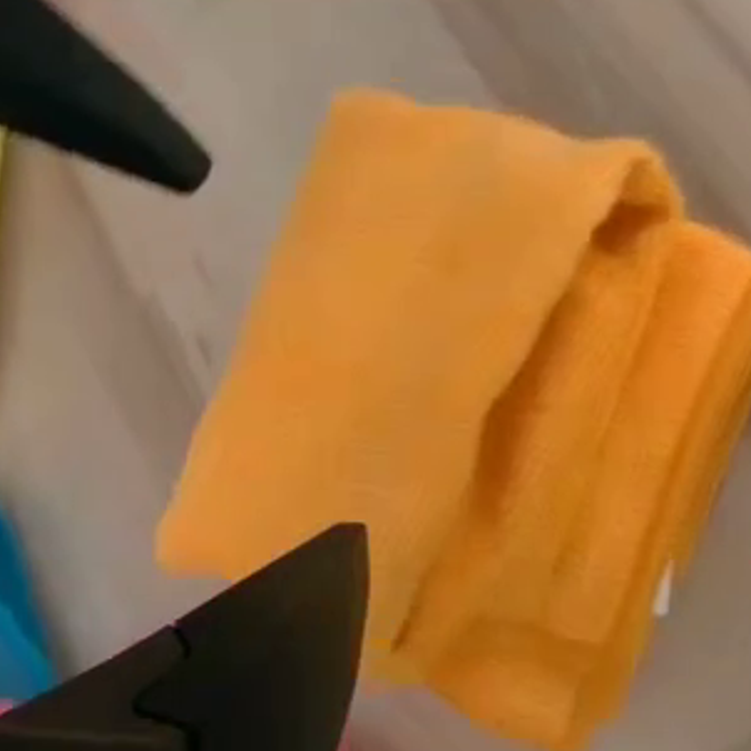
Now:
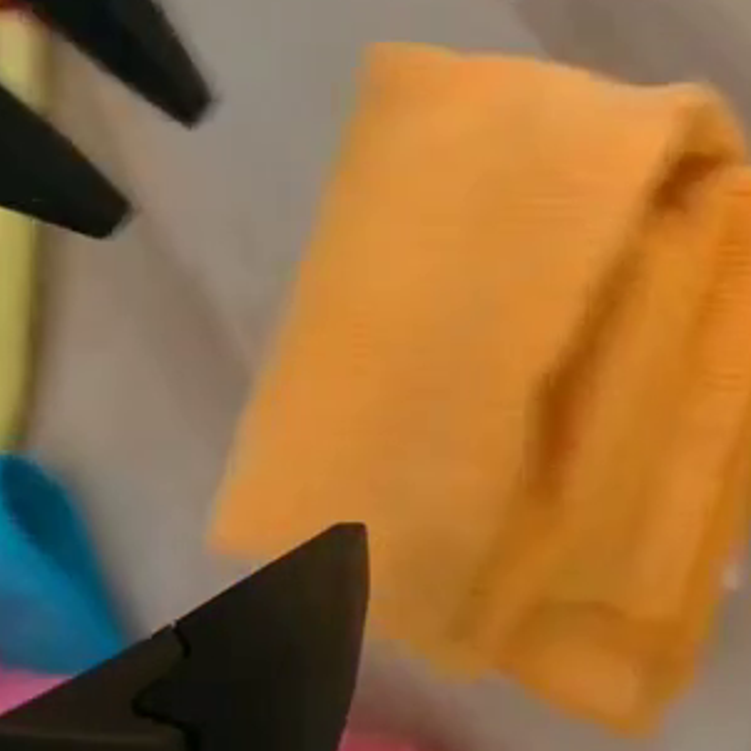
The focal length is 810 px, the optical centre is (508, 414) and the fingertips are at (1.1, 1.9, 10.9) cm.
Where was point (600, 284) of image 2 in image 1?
[546, 316]
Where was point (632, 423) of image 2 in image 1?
[572, 450]
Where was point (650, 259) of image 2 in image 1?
[592, 296]
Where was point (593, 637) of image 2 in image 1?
[527, 658]
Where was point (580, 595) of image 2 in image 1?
[515, 615]
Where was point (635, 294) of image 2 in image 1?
[577, 327]
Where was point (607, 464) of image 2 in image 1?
[547, 486]
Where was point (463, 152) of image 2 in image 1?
[420, 191]
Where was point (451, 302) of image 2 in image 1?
[404, 329]
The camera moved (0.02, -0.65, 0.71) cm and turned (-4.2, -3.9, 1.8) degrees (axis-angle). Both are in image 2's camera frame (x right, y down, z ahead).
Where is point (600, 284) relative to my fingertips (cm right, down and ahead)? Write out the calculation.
Same point in image 1: (546, 316)
Lens distortion: small
Without the rotation = (546, 316) rotated by (4.2, 3.9, -1.8) degrees = (598, 252)
Parallax in y = 252 - 284 = -32 px
Pixels from centre = 252 - 414 = -162 px
Depth = (focal length · move down - pixels from centre · move ahead) / parallax = (810 · (-0.65) - (-162) · 0.71) / (-32) = (-526.5 - (-115.02)) / (-32) = -411.48 / (-32) = 12.9 cm
Right of the camera = (x - centre x) · depth / focal length = (600 - 508) · 12.9 / 810 = 1.5 cm
Down from the camera = (y - centre y) · depth / focal length = (284 - 414) · 12.9 / 810 = -2.1 cm
Offset = (right, down, depth) - fingertips = (1.5, -2.1, 12.9) - (1.1, 1.9, 10.9) = (0.4, -4.0, 2.0) cm
Is that point where the fingertips would close? no
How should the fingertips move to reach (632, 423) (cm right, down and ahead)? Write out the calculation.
Same point in image 1: (572, 450)
Lens distortion: small
Without the rotation = (572, 450) rotated by (4.2, 3.9, -1.8) degrees = (628, 388)
Parallax in y = 388 - 423 = -35 px
Pixels from centre = 388 - 414 = -26 px
Depth = (focal length · move down - pixels from centre · move ahead) / parallax = (810 · (-0.65) - (-26) · 0.71) / (-35) = (-526.5 - (-18.46)) / (-35) = -508.04 / (-35) = 14.5 cm
Right of the camera = (x - centre x) · depth / focal length = (632 - 508) · 14.5 / 810 = 2.2 cm
Down from the camera = (y - centre y) · depth / focal length = (423 - 414) · 14.5 / 810 = 0.2 cm
Offset = (right, down, depth) - fingertips = (2.2, 0.2, 14.5) - (1.1, 1.9, 10.9) = (1.1, -1.7, 3.6) cm
Is that point where the fingertips would close? no
